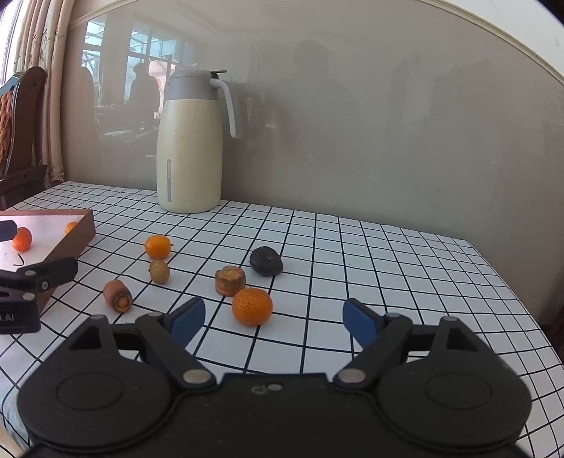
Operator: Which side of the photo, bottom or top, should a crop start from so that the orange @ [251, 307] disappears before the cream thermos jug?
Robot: bottom
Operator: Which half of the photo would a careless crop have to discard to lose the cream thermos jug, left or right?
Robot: left
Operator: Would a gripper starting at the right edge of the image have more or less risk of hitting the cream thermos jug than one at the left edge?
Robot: less
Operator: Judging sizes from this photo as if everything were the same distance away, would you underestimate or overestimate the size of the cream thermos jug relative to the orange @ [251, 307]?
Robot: underestimate
